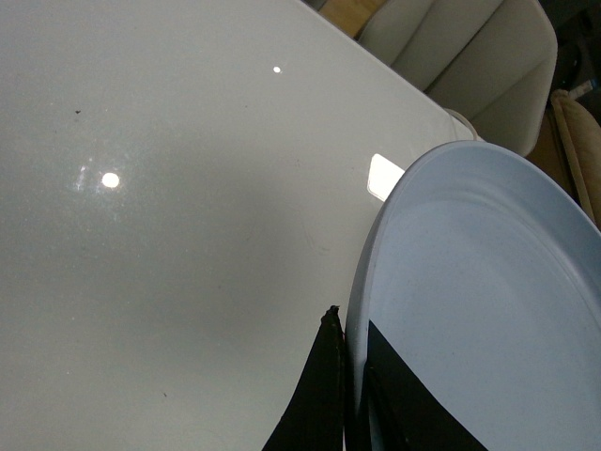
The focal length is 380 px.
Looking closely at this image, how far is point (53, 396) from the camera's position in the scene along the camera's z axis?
24.9cm

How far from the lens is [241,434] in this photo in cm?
30.2

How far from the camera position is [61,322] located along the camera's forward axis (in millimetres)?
266

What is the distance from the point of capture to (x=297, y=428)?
0.061m

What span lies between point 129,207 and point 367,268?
28.0 centimetres

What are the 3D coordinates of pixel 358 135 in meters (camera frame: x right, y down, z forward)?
(0.082, -0.134, 0.532)

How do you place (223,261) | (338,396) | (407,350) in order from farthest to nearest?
1. (223,261)
2. (407,350)
3. (338,396)

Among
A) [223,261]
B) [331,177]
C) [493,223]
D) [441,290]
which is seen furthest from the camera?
[331,177]

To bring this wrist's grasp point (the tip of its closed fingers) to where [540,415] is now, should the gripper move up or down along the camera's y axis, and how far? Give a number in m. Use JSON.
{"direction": "down", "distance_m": 0.055}

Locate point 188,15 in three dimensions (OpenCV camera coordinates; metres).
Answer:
(-0.134, -0.257, 0.445)

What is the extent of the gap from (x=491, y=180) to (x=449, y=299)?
62 mm

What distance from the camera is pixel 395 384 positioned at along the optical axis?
0.071m

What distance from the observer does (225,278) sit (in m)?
0.343

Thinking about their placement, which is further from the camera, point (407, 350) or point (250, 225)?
point (250, 225)

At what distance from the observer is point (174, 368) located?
0.293 m

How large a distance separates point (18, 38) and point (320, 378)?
40.8 centimetres

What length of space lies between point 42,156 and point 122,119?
77 millimetres

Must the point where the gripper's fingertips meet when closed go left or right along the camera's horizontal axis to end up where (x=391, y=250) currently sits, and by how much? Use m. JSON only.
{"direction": "right", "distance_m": 0.024}

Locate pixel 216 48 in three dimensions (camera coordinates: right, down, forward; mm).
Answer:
(-101, -219, 449)

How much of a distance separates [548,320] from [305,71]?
0.449m

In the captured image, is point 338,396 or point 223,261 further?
point 223,261

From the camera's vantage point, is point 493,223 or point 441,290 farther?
point 493,223

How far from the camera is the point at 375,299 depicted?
0.407 ft

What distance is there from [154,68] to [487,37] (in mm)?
680

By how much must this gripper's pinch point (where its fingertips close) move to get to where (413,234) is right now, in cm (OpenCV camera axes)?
(3.5, -2.0, 4.5)

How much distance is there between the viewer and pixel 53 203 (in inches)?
11.45

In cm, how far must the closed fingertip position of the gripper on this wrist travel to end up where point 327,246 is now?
32.2
